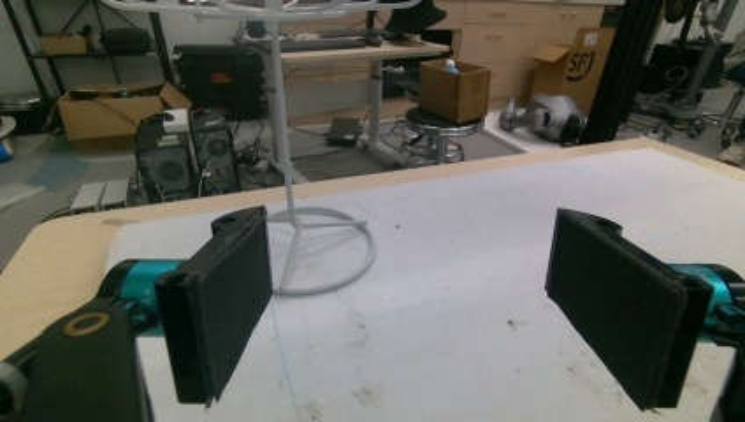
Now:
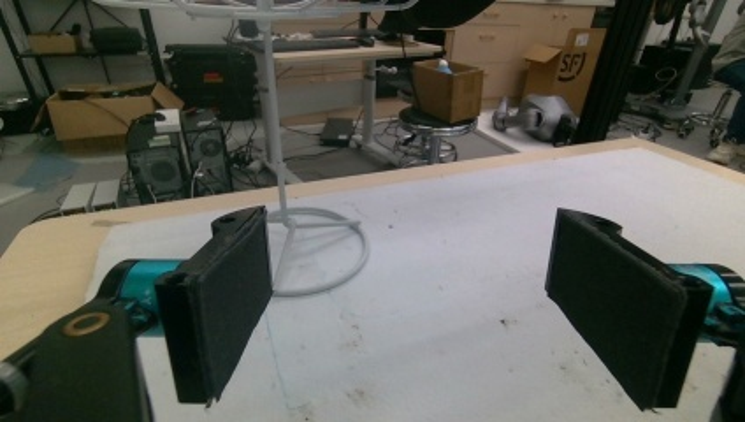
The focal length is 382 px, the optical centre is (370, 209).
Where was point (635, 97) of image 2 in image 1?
[644, 97]
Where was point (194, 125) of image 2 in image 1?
[202, 125]
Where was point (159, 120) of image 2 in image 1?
[167, 120]
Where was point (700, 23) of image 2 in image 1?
[711, 22]
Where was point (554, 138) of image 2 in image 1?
[562, 138]
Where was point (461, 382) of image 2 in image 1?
[468, 382]
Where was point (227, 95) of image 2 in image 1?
[235, 95]
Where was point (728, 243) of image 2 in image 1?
[740, 245]
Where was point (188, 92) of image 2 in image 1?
[196, 92]
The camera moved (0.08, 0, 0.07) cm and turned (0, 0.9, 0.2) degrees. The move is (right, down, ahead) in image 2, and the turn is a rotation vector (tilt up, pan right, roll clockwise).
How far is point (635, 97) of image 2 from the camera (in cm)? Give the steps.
Match in image 1: (644, 97)
Lens distortion: small
Without the rotation = (644, 97) rotated by (0, -0.9, -0.2) degrees = (635, 97)
Disparity in x = 635 - 635 = 0 px, too small to triangulate
Depth by eye: about 301.3 cm
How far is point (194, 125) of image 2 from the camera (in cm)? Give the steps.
Match in image 1: (202, 125)
Lens distortion: small
Without the rotation = (202, 125) rotated by (0, -0.9, -0.2) degrees = (194, 125)
Disparity in x = 194 - 194 = 0 px, too small to triangulate
Depth by eye: about 153.6 cm
